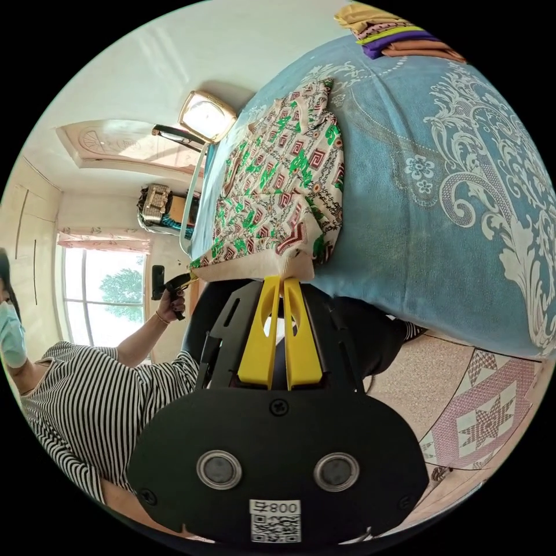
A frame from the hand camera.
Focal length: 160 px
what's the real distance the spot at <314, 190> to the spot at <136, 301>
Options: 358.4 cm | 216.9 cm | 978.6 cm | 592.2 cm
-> 358.4 cm
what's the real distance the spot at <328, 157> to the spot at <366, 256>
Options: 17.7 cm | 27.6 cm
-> 17.7 cm
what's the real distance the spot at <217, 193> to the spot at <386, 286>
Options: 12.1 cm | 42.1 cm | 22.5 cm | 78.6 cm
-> 78.6 cm
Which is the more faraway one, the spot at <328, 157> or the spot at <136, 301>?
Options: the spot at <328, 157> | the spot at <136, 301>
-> the spot at <136, 301>
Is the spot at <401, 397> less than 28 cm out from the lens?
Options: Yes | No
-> No
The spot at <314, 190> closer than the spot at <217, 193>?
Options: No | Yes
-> Yes
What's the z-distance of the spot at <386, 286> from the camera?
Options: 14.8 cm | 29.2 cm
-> 14.8 cm
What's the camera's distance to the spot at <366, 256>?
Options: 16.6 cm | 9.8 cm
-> 16.6 cm
